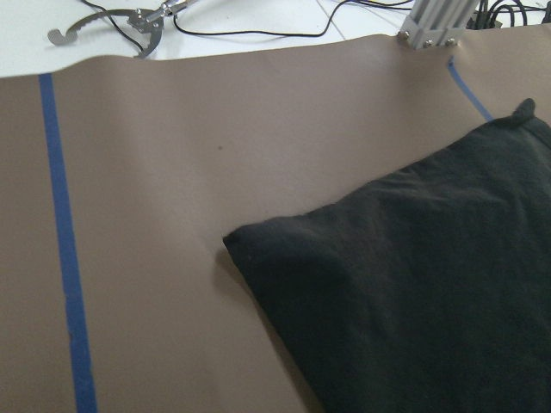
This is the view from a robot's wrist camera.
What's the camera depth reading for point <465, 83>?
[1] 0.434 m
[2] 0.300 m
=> [1] 0.434 m
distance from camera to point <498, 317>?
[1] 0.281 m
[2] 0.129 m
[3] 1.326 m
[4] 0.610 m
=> [1] 0.281 m
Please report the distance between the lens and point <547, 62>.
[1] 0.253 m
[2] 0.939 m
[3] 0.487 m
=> [3] 0.487 m
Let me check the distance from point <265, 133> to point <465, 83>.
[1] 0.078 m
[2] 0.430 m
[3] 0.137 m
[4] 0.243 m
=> [4] 0.243 m
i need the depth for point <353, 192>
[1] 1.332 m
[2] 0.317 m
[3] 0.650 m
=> [2] 0.317 m
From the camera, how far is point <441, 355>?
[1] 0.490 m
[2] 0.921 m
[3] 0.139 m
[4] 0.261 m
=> [4] 0.261 m
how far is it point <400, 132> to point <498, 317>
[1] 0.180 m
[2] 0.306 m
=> [1] 0.180 m
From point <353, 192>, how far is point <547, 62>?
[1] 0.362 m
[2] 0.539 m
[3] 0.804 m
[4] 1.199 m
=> [1] 0.362 m
